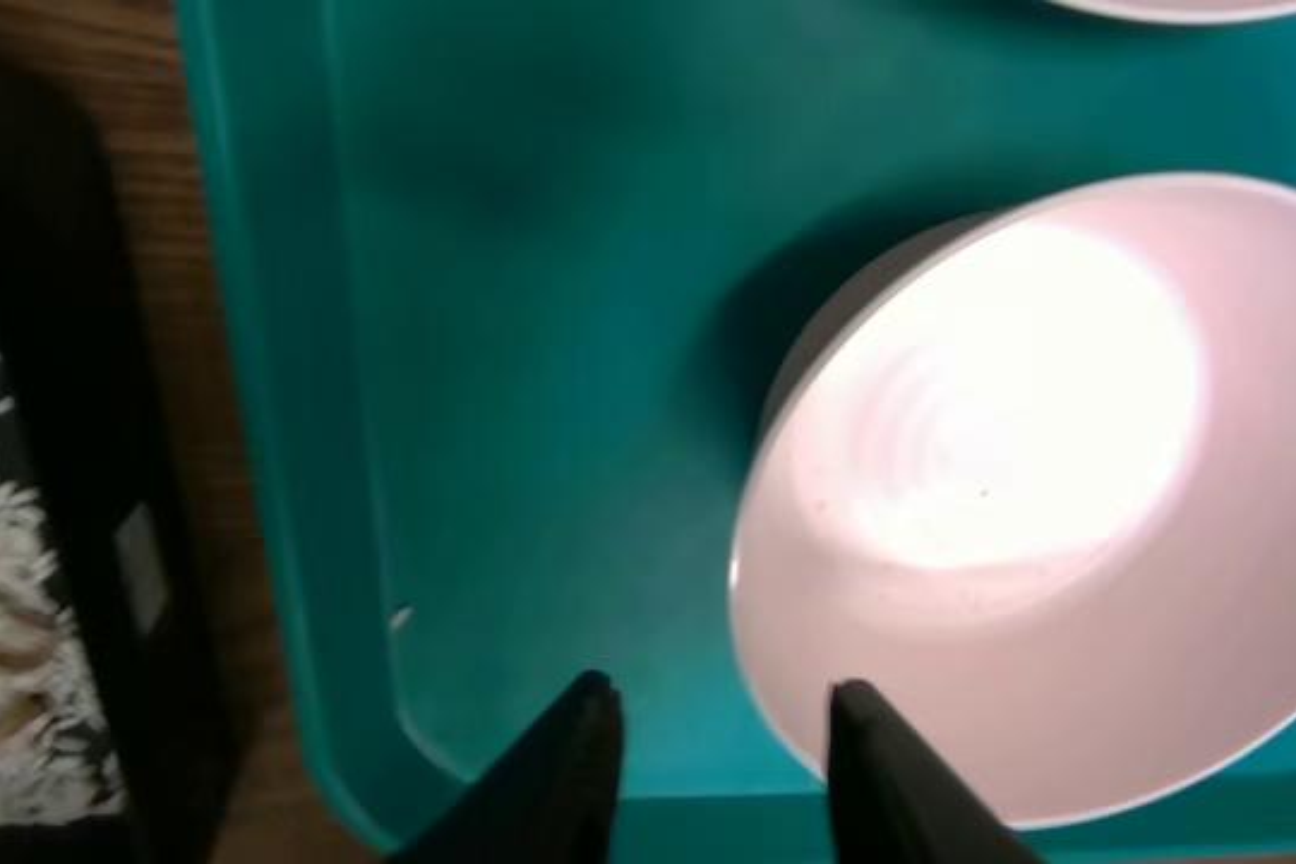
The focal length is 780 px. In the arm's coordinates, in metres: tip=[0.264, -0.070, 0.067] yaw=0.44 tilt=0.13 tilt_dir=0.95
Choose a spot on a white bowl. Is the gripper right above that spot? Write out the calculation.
White bowl: at (1112, 447)
Where the gripper would land: (683, 456)
Error right in the image ≈ 0.091 m
Error up in the image ≈ 0.001 m
Image right, in the arm's axes = (cos(yaw), sin(yaw)) = (cos(0.44), sin(0.44)) = (0.905, 0.426)
Image up, in the arm's axes = (-sin(yaw), cos(yaw)) = (-0.426, 0.905)
Move = error right · image right + error up · image up = 0.091 · (0.905, 0.426) + 0.001 · (-0.426, 0.905) = (0.082, 0.040) m
Target = tip + move = (0.264, -0.070) + (0.082, 0.040) = (0.346, -0.030) m
Distance to move = √(0.082² + 0.040²) = 0.091 m
Lined up (within 0.02 m)? 0.091 ≥ 0.02, so no
